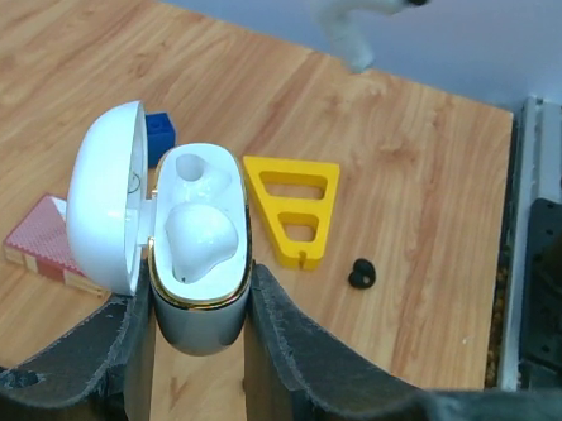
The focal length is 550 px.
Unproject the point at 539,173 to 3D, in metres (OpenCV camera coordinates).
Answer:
(0.278, -0.040, 0.633)

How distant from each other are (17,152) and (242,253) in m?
0.466

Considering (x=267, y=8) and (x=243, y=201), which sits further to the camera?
(x=267, y=8)

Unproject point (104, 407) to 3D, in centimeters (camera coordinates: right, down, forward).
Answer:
(-2.1, 2.4, 6.3)

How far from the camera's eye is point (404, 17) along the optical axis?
73.3 centimetres

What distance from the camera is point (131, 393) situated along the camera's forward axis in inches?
3.10

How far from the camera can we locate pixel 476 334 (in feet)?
1.520

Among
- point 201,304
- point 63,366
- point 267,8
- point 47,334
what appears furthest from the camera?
point 267,8

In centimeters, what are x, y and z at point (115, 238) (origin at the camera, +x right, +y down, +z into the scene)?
(-3.2, 0.5, 10.3)

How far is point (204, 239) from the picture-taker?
4.41 inches

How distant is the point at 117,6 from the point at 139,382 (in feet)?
2.430

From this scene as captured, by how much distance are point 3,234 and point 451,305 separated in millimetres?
382

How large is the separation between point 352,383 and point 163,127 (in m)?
0.456

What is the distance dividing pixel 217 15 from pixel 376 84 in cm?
27.3

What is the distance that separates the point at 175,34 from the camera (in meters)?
0.705

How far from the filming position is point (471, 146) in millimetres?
647

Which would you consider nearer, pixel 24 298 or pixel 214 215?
pixel 214 215

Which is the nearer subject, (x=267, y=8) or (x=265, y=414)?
(x=265, y=414)

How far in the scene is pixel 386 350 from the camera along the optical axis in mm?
435

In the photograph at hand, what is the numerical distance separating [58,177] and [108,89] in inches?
6.01

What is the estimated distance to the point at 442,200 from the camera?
0.571 m

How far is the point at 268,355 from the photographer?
91 millimetres

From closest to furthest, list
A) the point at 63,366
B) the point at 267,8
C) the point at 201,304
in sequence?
the point at 63,366, the point at 201,304, the point at 267,8
